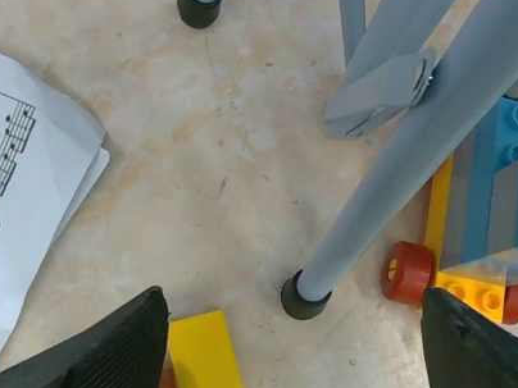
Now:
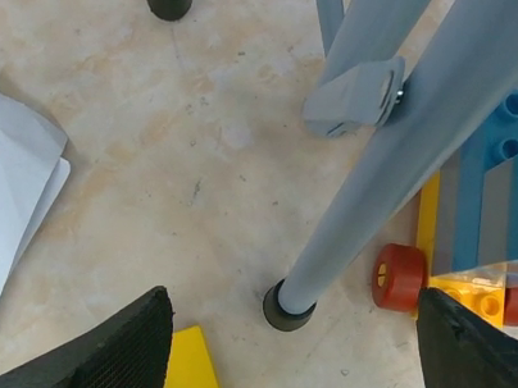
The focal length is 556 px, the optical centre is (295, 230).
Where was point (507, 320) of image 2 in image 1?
[506, 317]
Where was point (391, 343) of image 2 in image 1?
[397, 338]
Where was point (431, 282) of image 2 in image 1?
[438, 279]
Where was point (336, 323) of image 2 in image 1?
[346, 316]
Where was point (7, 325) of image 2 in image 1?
[39, 302]
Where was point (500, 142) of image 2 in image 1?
[509, 148]
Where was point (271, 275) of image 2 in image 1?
[288, 268]
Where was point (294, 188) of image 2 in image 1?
[312, 190]
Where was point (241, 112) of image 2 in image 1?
[267, 117]
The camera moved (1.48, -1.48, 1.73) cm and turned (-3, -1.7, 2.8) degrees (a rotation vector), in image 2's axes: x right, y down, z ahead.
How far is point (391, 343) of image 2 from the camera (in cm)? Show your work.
In image 1: (397, 338)
Lens distortion: small
Corrected for the turn = (397, 338) rotated by (3, 1.7, -2.8) degrees = (418, 303)
Disparity in y = 303 - 343 = -40 px
Pixels from centre = 303 - 230 = 73 px
Depth = (focal length * move down - pixels from centre * move ahead) / disparity = (556 * (-1.48) - 73 * 1.73) / (-40) = (-822.88 - 126.29) / (-40) = -949.17 / (-40) = 23.7 cm
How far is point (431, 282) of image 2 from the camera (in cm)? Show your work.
In image 1: (438, 279)
Lens distortion: small
Corrected for the turn = (438, 279) rotated by (3, 1.7, -2.8) degrees = (457, 243)
Disparity in y = 243 - 282 = -39 px
Pixels from centre = 243 - 230 = 13 px
Depth = (focal length * move down - pixels from centre * move ahead) / disparity = (556 * (-1.48) - 13 * 1.73) / (-39) = (-822.88 - 22.49) / (-39) = -845.37 / (-39) = 21.7 cm
